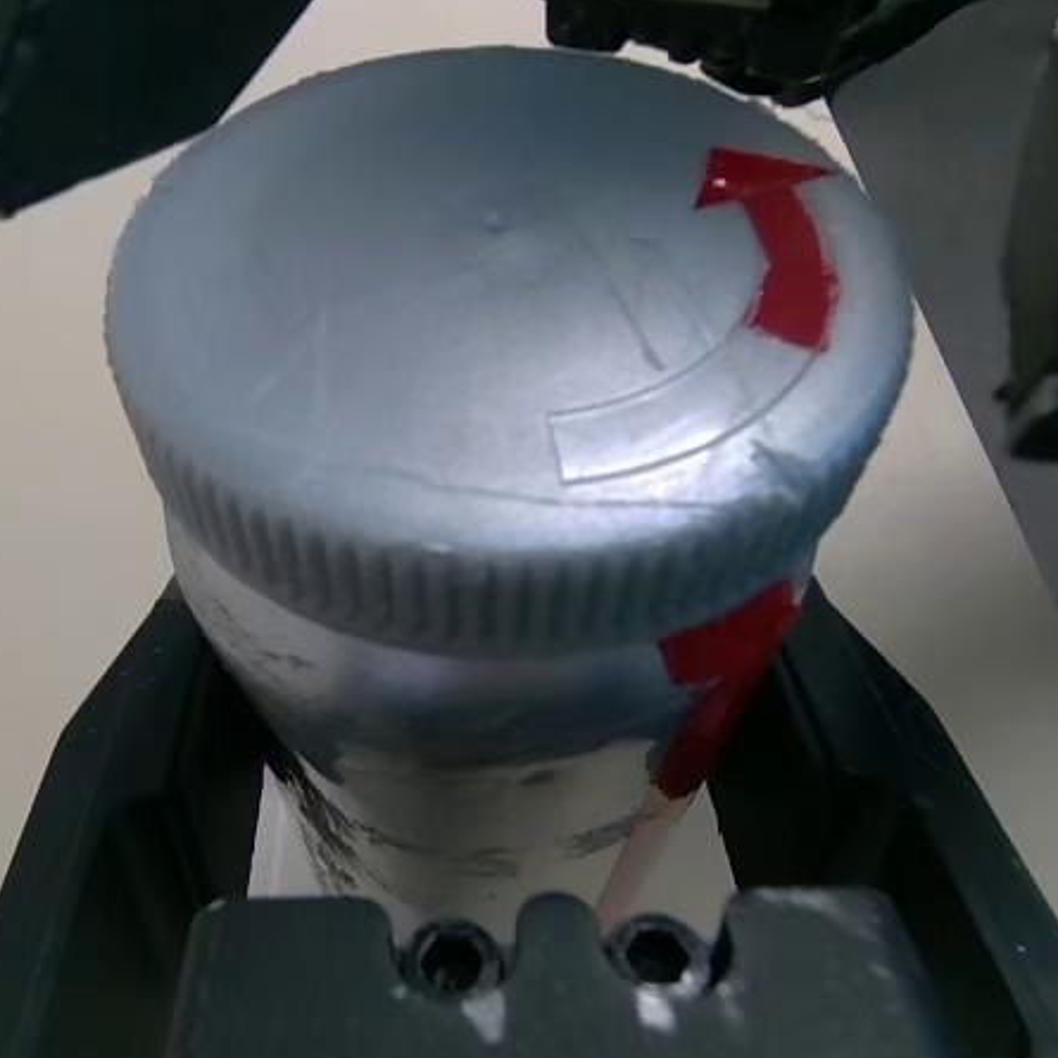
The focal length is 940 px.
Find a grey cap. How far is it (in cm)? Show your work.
Position in the image: (509, 350)
Opposite edges: (110, 350), (907, 350)
Size in pixels = 907 - 110 = 797 px
Actual size ≈ 6.0 cm
Depth = focal length * actual size / size in pixels = 940 * 6.0 / 797 = 7.1 cm
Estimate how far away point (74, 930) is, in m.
0.076
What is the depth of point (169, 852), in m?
0.089
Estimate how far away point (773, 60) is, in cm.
10.9
